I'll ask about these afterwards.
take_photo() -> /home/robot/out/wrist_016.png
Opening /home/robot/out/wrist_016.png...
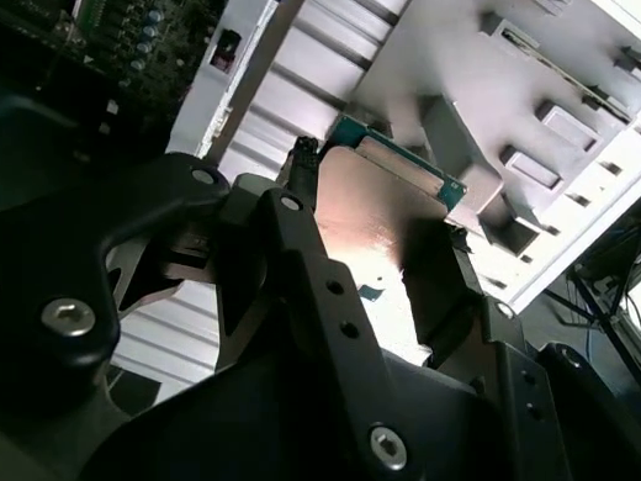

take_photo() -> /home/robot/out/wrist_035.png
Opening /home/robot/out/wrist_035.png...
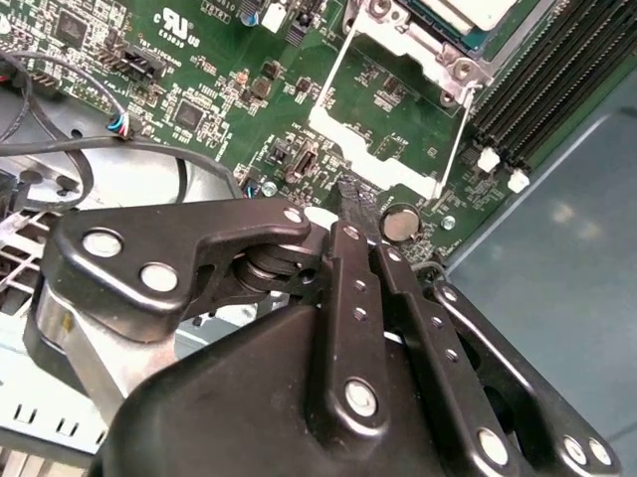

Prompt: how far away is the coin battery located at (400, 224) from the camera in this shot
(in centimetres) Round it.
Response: The coin battery located at (400, 224) sits about 22 centimetres away.

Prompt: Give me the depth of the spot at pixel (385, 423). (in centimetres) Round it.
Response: About 6 centimetres.

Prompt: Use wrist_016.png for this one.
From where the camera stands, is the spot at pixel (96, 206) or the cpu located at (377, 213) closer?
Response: That's the spot at pixel (96, 206).

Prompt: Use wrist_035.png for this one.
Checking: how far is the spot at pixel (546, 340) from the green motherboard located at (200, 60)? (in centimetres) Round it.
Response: It's about 19 centimetres.

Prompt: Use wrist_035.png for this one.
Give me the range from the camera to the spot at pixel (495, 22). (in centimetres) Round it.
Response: Its depth is about 16 centimetres.

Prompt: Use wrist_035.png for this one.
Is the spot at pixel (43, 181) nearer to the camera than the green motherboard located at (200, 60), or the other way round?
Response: The green motherboard located at (200, 60), it seems.

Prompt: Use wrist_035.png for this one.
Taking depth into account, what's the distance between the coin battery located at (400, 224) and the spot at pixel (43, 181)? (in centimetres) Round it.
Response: ~20 centimetres

